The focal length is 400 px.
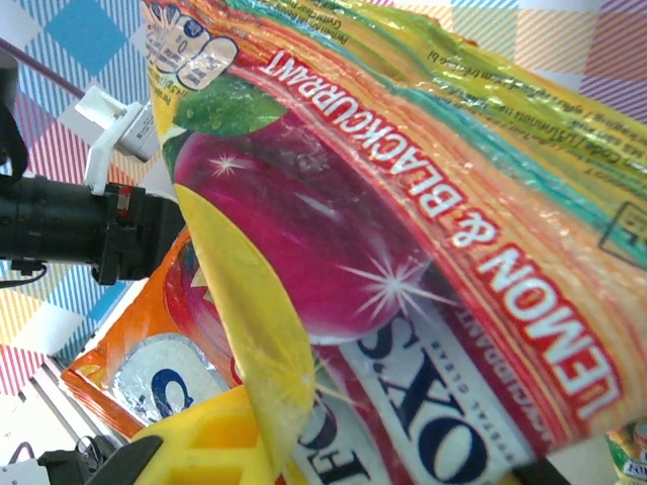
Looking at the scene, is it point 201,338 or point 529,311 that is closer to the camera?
point 529,311

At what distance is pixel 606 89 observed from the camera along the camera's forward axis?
0.51m

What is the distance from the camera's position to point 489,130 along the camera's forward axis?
2.89 inches

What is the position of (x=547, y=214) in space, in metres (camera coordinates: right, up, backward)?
(0.037, 0.005, -0.063)

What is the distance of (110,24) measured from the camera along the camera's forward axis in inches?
24.31

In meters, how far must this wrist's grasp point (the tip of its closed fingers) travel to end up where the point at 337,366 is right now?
0.04

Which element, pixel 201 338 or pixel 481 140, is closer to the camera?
pixel 481 140

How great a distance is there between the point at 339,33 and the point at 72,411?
772 mm

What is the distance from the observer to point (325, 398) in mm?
57

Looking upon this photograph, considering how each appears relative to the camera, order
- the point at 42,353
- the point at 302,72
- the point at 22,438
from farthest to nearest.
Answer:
1. the point at 42,353
2. the point at 22,438
3. the point at 302,72

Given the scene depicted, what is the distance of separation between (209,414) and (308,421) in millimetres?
23

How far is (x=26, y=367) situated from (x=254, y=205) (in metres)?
0.85

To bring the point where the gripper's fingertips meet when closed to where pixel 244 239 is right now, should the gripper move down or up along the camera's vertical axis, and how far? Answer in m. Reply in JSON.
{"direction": "up", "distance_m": 0.036}

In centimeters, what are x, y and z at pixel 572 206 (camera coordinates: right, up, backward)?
(4.1, 0.6, -6.4)

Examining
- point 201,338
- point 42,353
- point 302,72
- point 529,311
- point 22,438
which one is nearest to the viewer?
point 529,311

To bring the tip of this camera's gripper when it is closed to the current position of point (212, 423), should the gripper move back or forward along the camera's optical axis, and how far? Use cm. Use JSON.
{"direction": "back", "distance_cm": 2.4}

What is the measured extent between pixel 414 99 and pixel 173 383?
9.4 cm

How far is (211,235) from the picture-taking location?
0.07 metres

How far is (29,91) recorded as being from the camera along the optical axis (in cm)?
56.3

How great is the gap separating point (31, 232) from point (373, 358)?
0.878 ft

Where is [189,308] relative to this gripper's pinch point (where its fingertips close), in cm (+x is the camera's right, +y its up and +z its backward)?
(-3.8, 1.7, -2.0)

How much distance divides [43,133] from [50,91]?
0.06 metres

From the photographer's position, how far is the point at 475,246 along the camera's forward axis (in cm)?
6.0

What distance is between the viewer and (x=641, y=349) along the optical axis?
0.05 meters

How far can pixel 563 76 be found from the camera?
0.53m

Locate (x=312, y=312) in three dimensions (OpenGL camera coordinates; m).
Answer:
(-0.001, -0.011, -0.061)
